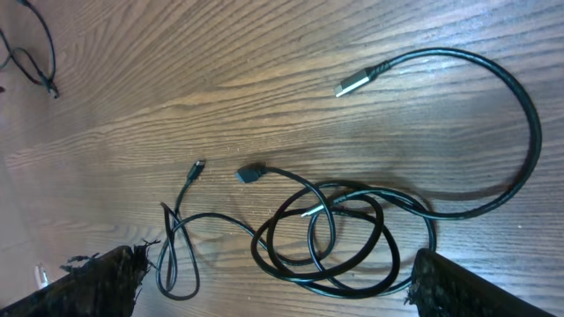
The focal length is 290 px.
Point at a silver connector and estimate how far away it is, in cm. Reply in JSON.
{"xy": [359, 79], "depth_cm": 20.9}
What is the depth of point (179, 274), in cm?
40.6
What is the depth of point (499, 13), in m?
0.165
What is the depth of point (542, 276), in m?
0.183
